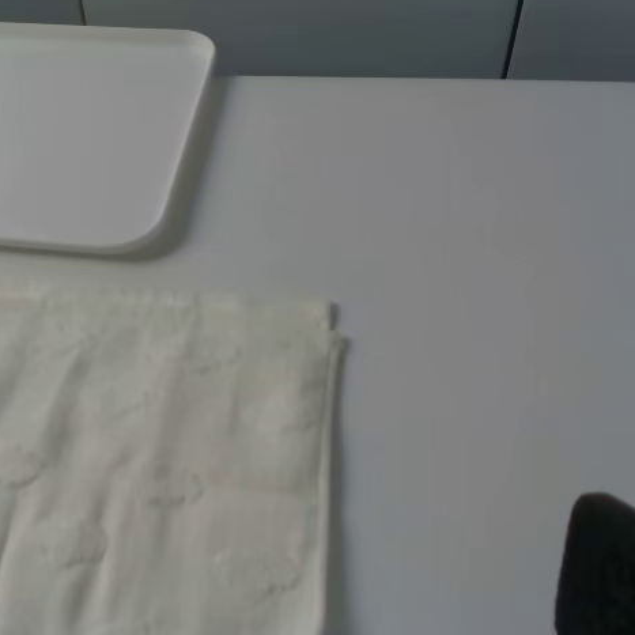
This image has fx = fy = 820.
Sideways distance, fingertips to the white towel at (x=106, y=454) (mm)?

55 millimetres to the left.

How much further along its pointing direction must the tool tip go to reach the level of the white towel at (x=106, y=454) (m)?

Roughly 0.251 metres.

